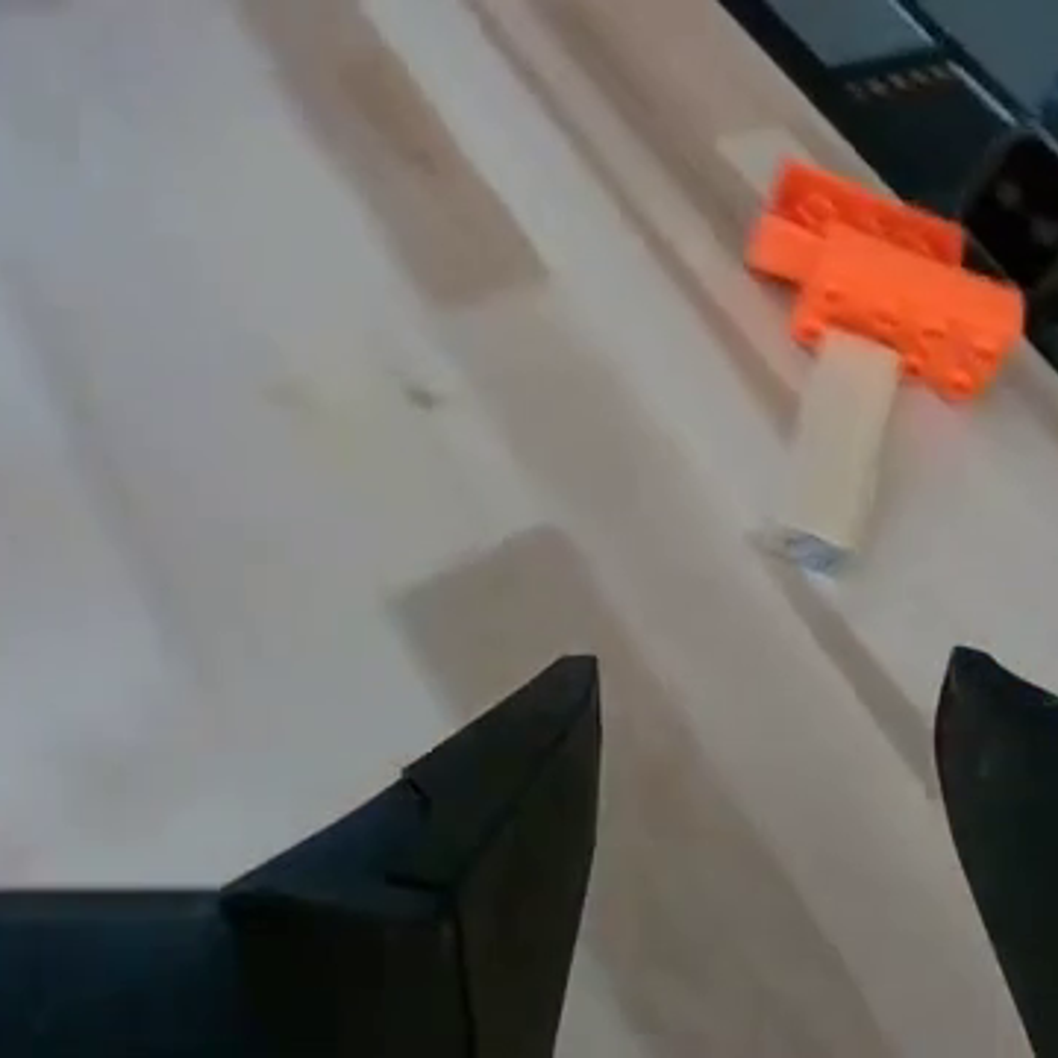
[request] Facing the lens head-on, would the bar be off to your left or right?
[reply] left
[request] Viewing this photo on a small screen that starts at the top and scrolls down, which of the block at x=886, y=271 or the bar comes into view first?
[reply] the block
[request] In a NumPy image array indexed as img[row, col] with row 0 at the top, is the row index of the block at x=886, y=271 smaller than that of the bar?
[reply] yes
